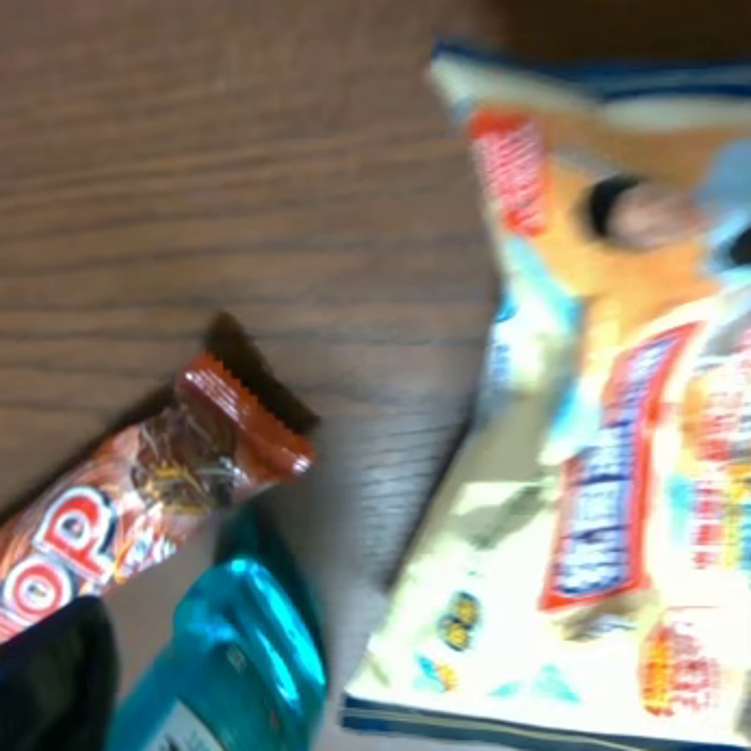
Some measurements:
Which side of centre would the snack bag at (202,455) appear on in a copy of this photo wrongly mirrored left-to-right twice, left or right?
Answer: Left.
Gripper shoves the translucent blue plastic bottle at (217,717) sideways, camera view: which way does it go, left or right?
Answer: Left.
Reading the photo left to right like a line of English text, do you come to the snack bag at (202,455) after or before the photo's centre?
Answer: Before.
